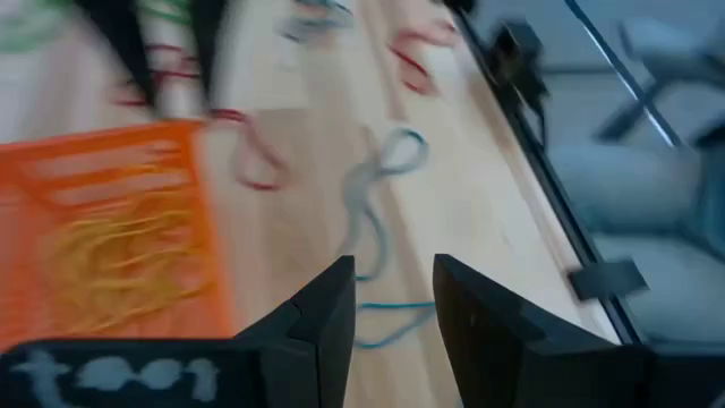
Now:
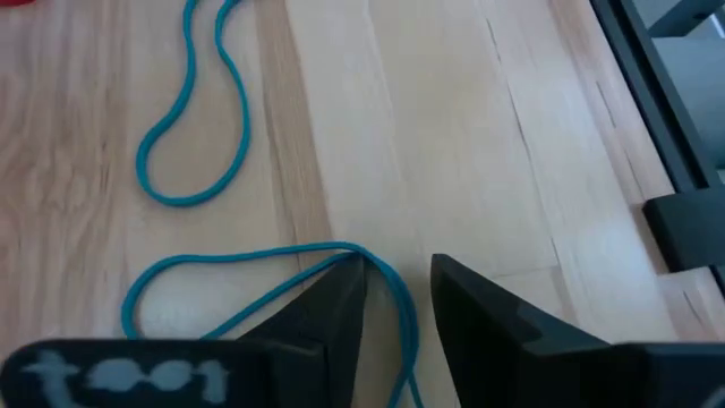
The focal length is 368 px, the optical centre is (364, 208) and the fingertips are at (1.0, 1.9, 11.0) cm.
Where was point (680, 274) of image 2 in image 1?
[587, 307]
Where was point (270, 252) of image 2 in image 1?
[402, 305]
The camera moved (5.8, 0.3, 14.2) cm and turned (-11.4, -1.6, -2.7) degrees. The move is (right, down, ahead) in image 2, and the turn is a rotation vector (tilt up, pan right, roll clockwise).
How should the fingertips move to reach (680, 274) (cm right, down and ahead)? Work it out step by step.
Same point in image 1: (587, 307)
Lens distortion: small
Without the rotation = (587, 307) rotated by (11.4, 1.6, 2.7) degrees = (590, 243)
Shift in x = 590 - 680 = -90 px
Pixels from centre = 590 - 364 = 226 px
Depth = (focal length × move right - pixels from centre × move ahead) / shift = (368 × 5.8 - 226 × 14.2) / (-90) = (2134.4 - 3209.2) / (-90) = -1074.8 / (-90) = 11.9 cm
Right of the camera = (x - centre x) × depth / focal length = (680 - 364) × 11.9 / 368 = 10.2 cm
Down from the camera = (y - centre y) × depth / focal length = (274 - 208) × 11.9 / 368 = 2.1 cm
From the fingertips = (right, down, depth) - fingertips = (10.2, 2.1, 11.9) - (1.0, 1.9, 11.0) = (9.2, 0.2, 0.9) cm
If I closed now, would that point be between the fingertips? no
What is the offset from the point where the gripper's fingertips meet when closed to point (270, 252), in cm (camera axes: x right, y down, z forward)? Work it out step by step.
Same point in image 1: (402, 305)
Lens distortion: small
Without the rotation = (402, 305) rotated by (11.4, 1.6, 2.7) degrees = (408, 232)
Shift in x = 408 - 270 = 138 px
Pixels from centre = 408 - 364 = 44 px
Depth = (focal length × move right - pixels from centre × move ahead) / shift = (368 × 5.8 - 44 × 14.2) / 138 = (2134.4 - 624.8) / 138 = 1509.6 / 138 = 10.9 cm
Right of the camera = (x - centre x) × depth / focal length = (270 - 364) × 10.9 / 368 = -2.8 cm
Down from the camera = (y - centre y) × depth / focal length = (252 - 208) × 10.9 / 368 = 1.3 cm
From the fingertips = (right, down, depth) - fingertips = (-2.8, 1.3, 10.9) - (1.0, 1.9, 11.0) = (-3.8, -0.6, -0.1) cm
If I closed now, would that point be between the fingertips? maybe
